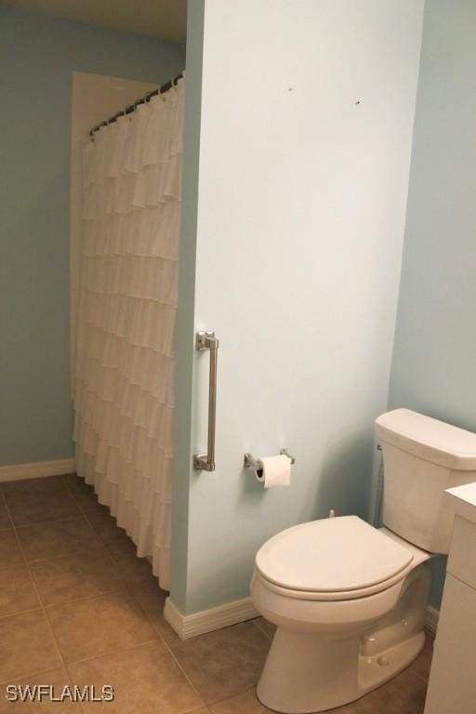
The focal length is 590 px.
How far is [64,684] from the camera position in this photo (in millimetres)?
1784

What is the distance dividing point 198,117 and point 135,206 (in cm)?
61

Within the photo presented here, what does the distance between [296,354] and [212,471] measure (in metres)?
0.51

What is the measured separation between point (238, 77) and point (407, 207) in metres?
0.82

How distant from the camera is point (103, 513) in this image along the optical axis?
2910 millimetres

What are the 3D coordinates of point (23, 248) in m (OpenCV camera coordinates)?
(-1.12, -0.56, 3.06)

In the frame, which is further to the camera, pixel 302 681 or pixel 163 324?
pixel 163 324

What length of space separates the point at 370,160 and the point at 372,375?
80 centimetres

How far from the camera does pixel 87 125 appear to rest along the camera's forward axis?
3088 millimetres

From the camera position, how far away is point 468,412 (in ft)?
6.54

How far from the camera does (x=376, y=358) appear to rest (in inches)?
90.2

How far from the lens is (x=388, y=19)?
6.72 feet

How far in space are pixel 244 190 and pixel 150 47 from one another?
1806 mm

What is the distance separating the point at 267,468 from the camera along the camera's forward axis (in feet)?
6.49

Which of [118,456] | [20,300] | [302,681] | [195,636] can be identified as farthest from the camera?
[20,300]

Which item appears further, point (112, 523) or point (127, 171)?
point (112, 523)

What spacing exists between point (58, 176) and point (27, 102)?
37 centimetres

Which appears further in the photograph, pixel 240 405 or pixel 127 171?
pixel 127 171

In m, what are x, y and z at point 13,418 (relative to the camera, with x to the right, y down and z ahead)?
(-1.21, 0.33, 3.18)

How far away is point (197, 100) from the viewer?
1.76m

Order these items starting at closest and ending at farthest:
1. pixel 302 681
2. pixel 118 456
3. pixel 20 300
pixel 302 681 < pixel 118 456 < pixel 20 300

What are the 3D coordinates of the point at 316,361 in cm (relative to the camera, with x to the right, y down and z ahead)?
(29, 2, 214)

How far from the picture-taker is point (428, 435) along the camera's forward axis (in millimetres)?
1885
